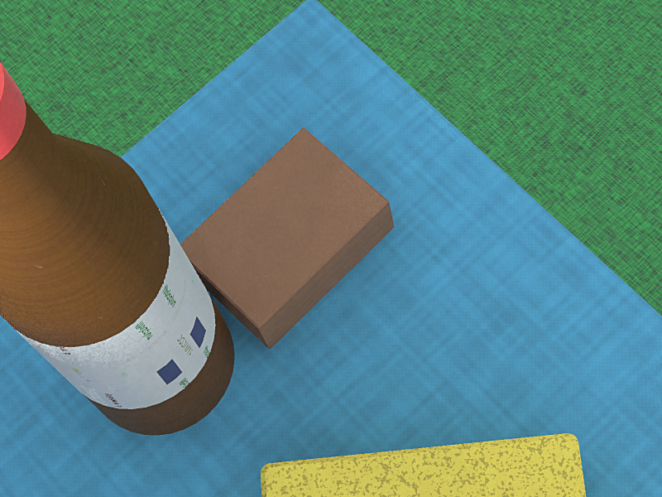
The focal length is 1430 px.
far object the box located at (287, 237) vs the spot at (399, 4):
spot at (399, 4)
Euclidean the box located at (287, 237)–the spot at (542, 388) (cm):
11.2
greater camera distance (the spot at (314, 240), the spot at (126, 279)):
spot at (314, 240)
